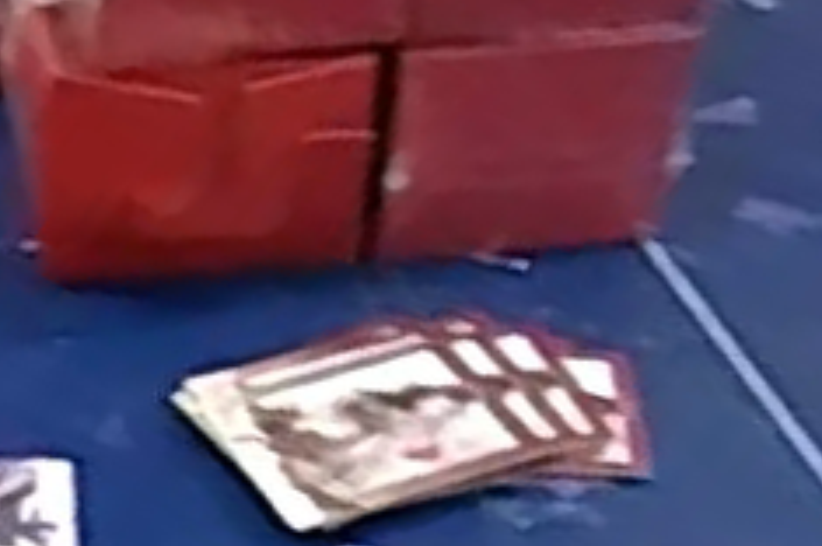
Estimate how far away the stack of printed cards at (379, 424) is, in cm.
70.5
